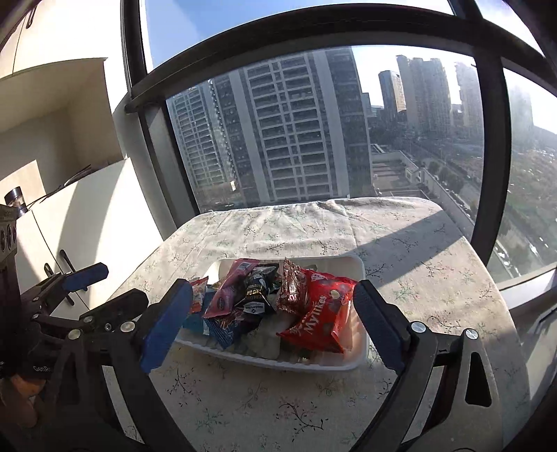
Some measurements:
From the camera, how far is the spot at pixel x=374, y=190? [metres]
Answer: 0.599 metres
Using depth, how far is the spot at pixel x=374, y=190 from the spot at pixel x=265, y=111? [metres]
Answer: 0.404 metres
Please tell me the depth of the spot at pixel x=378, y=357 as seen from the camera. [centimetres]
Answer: 19.3 centimetres
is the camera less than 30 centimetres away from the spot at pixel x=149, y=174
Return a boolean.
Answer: false
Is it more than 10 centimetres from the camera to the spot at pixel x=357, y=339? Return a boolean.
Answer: true
